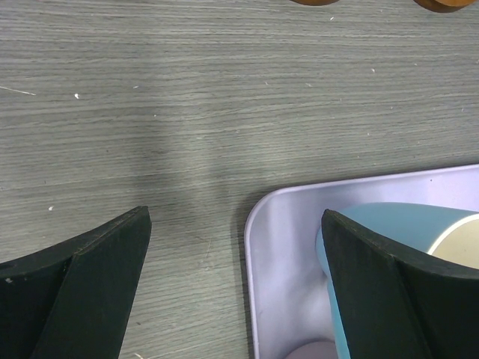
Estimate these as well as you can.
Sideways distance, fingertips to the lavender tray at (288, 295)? It's 40 mm right.
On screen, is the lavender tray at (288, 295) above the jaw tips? No.
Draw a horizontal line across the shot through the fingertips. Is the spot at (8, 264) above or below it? In the shot, the spot at (8, 264) is below the fingertips.
